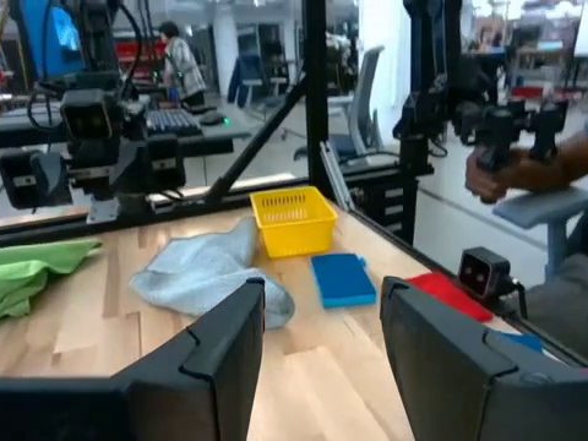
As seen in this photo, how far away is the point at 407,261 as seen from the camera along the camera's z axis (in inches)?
21.43

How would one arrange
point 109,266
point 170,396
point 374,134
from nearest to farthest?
point 170,396 < point 109,266 < point 374,134

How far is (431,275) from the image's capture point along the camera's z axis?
0.499m

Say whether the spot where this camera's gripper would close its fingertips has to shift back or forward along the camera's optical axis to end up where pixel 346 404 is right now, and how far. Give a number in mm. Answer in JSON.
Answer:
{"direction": "forward", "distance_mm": 217}

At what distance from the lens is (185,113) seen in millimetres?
1424

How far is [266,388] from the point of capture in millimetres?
348

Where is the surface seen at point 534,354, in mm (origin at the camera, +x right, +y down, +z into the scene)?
(40, 22, 65)

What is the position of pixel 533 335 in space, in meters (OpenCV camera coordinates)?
(0.232, 0.111, 0.383)

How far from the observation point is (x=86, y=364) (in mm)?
387

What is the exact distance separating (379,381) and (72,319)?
1.166ft

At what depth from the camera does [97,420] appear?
36mm

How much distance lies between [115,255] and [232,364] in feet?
1.983

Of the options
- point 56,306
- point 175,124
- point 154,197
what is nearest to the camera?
point 56,306

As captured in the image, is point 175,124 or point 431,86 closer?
point 431,86

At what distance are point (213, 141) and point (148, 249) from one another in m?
0.602

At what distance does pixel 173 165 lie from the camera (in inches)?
17.92

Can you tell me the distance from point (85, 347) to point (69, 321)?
62 mm

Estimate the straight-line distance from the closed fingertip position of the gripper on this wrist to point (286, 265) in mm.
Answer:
448

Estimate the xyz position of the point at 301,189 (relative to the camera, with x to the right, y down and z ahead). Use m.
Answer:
(0.013, -0.054, 0.690)

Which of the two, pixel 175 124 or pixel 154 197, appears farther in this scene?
pixel 175 124

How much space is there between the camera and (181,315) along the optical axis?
45.6cm

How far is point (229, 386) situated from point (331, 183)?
0.726 meters

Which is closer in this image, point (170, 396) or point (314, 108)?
point (170, 396)

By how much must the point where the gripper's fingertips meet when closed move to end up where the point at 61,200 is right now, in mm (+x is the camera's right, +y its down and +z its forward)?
(-244, -41, 287)

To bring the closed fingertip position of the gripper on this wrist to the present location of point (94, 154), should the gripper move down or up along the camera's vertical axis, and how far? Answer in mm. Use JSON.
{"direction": "up", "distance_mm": 92}

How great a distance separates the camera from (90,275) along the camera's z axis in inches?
21.92

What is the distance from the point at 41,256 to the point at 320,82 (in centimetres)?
54.3
